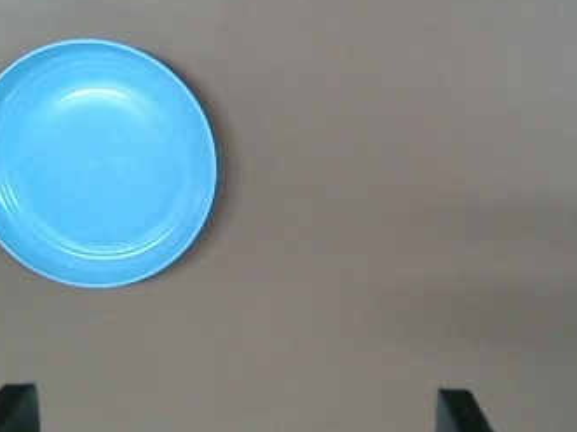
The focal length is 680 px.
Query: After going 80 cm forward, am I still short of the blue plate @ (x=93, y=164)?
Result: No.
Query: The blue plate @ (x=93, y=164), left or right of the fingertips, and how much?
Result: 14.4 cm left to line up with the blue plate @ (x=93, y=164).
